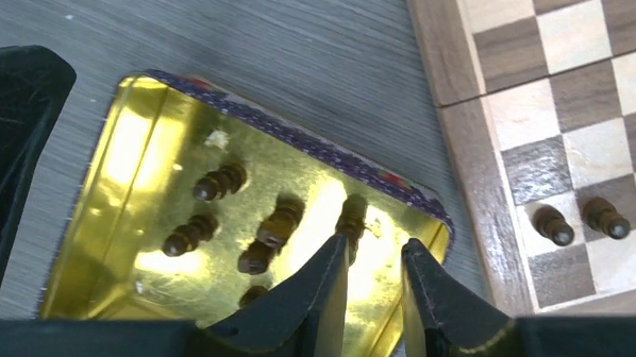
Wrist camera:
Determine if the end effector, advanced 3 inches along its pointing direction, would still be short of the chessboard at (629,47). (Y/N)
Y

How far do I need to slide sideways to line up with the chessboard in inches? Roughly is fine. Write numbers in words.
right: five inches

